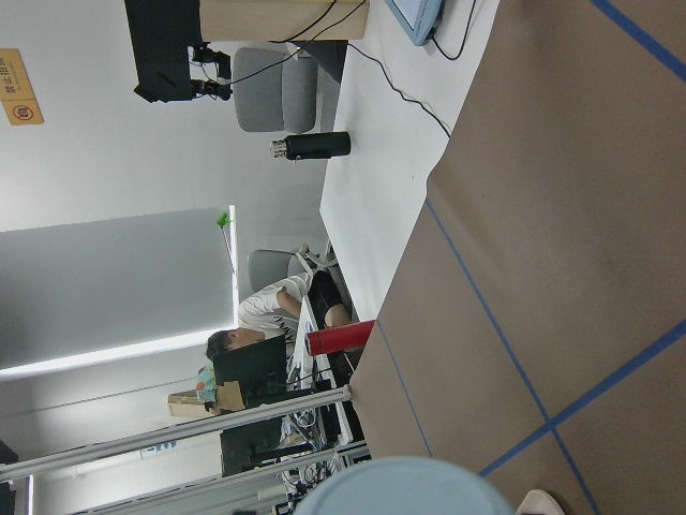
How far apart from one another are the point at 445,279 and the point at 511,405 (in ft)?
0.728

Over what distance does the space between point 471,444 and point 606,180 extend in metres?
0.513

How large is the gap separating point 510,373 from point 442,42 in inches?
23.68

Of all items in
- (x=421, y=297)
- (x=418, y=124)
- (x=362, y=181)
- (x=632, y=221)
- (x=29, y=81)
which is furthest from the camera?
(x=29, y=81)

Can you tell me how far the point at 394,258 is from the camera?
124.9 cm

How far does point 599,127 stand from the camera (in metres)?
0.483

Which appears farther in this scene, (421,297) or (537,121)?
(421,297)

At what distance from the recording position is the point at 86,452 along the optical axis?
4.019 feet

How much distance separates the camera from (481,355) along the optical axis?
2.453 ft

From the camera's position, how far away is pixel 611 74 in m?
0.462

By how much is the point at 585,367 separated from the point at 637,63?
314 mm

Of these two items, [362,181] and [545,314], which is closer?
[545,314]

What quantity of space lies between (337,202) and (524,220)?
1052 millimetres

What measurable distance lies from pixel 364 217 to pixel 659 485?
1.022m

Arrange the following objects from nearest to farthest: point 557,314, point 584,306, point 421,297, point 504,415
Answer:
point 584,306, point 557,314, point 504,415, point 421,297

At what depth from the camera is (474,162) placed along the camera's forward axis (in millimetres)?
691

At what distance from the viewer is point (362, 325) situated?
1339 mm

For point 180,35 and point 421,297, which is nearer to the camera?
point 421,297

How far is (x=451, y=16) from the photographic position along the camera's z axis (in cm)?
86.9

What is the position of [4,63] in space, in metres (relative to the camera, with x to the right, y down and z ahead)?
(-1.549, -0.876, 2.248)

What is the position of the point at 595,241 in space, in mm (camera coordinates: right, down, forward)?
(259, -14, 510)

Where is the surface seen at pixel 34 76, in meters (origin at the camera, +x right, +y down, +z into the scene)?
(-1.459, -0.845, 2.327)

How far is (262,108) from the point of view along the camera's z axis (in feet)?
8.513
